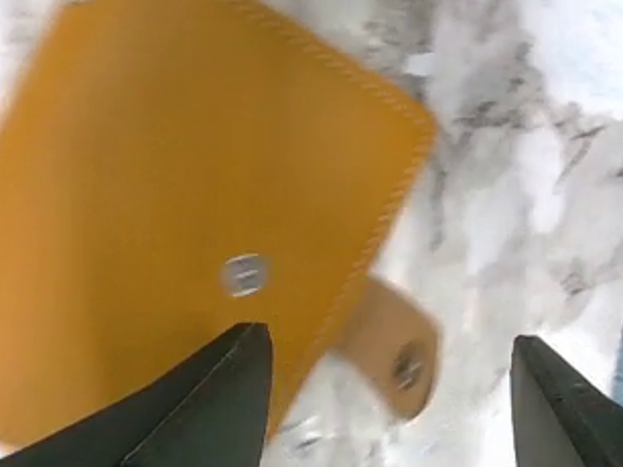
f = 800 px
Of point (149, 356) and point (522, 368), which has the smaller depth? -> Point (522, 368).
Depth estimate for point (617, 7), please. -> Roughly 7.8 inches.
For this image, determine the depth of point (352, 139). -> Roughly 6.9 inches.
What's the distance from my viewpoint to point (201, 244)? -> Roughly 6.7 inches.
How far would I have to move to get from point (132, 262) to point (522, 368) in a straight line? -> Roughly 3.3 inches.
What's the depth of point (132, 262) in this frame? -> Roughly 6.6 inches.
